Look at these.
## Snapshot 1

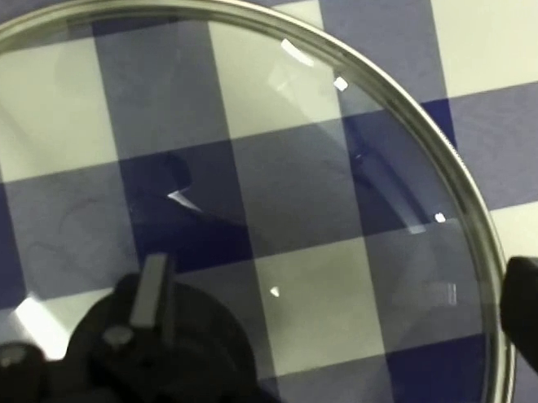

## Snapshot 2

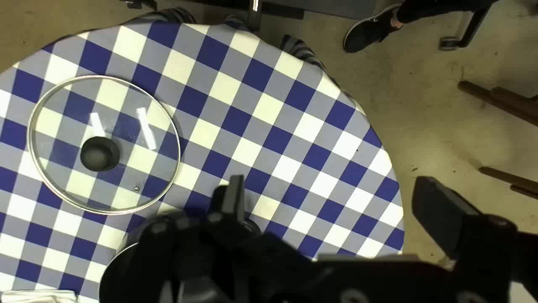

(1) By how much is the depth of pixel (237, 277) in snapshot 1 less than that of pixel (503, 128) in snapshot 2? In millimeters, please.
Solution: 1175mm
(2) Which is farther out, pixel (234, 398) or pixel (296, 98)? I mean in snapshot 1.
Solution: pixel (296, 98)
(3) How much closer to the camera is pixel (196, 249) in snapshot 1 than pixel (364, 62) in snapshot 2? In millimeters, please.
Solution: 1031mm
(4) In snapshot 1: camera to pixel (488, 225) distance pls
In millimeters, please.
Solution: 213mm
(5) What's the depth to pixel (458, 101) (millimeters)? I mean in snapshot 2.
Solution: 1330mm
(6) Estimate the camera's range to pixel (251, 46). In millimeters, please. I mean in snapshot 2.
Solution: 495mm
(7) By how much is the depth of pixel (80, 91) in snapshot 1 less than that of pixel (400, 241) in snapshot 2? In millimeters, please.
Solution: 435mm
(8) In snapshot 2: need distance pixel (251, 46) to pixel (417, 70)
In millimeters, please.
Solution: 1017mm
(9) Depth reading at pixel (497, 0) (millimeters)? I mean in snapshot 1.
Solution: 221mm
